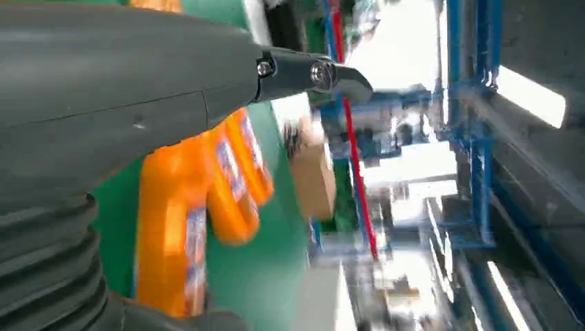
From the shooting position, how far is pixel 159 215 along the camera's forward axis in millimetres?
355

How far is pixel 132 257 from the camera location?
0.362 metres
